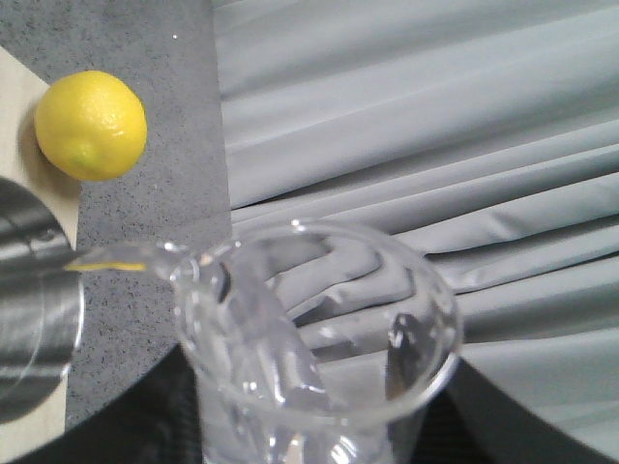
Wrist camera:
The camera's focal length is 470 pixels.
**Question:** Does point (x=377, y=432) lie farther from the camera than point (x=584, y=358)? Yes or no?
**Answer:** No

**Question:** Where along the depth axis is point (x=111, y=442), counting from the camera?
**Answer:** About 6.6 cm

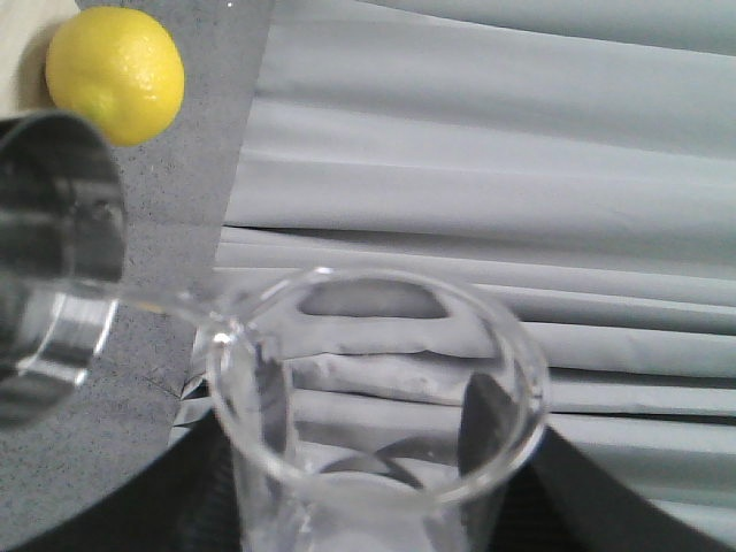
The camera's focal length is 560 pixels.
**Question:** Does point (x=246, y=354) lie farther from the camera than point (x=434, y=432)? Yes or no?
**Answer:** No

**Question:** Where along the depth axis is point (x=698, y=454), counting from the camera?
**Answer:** About 54.4 cm

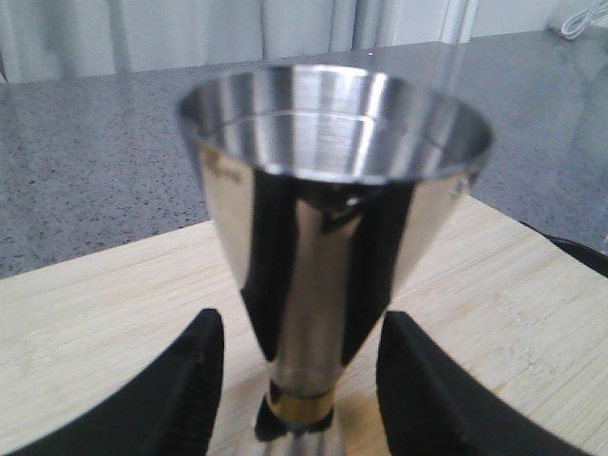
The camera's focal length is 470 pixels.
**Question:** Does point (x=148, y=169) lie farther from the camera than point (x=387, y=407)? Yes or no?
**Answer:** Yes

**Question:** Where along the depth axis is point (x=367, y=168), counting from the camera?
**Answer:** About 8.4 cm

